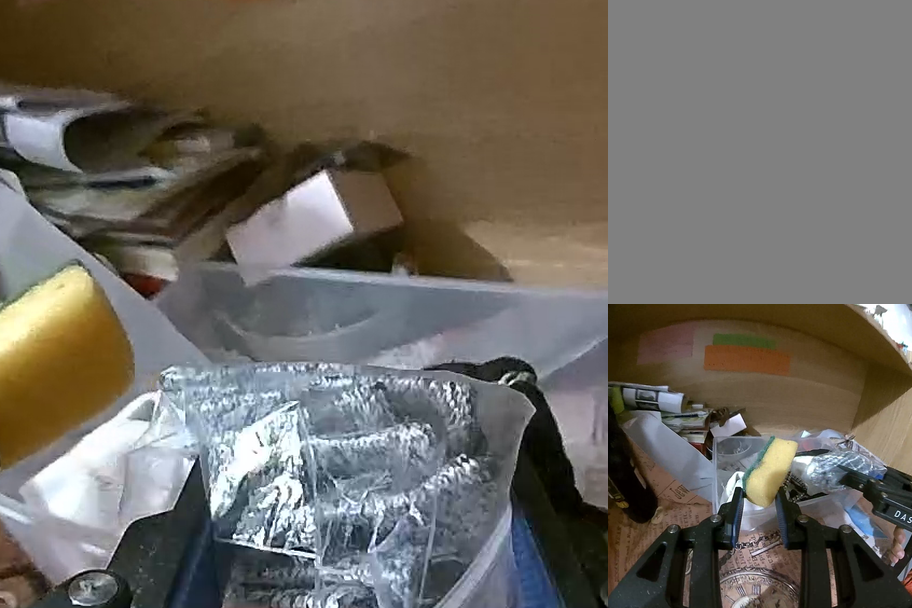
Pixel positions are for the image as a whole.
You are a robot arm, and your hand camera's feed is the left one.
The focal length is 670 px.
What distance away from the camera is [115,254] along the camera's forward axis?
1.142ft

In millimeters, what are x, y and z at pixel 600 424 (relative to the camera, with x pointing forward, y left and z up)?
(273, -131, -54)

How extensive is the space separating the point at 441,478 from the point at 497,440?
1.3cm

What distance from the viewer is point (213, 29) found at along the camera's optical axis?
1.247 ft

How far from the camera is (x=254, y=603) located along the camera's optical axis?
98 millimetres

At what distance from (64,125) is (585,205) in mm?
273

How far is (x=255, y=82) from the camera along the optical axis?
1.271 feet

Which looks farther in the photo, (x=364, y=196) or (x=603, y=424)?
(x=364, y=196)

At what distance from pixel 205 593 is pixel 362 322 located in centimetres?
23.4

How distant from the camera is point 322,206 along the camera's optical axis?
1.073ft

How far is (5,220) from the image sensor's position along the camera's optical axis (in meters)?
0.33

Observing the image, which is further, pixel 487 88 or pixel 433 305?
pixel 487 88

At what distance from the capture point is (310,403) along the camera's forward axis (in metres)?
0.11

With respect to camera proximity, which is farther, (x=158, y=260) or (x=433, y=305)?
(x=158, y=260)

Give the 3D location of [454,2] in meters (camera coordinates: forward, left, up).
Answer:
(0.310, -0.075, 0.155)

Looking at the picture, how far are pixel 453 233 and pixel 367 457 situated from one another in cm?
29.7

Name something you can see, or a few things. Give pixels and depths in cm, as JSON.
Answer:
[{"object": "bin", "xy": [485, 305], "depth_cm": 26.5}]

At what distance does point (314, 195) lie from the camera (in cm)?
32.8
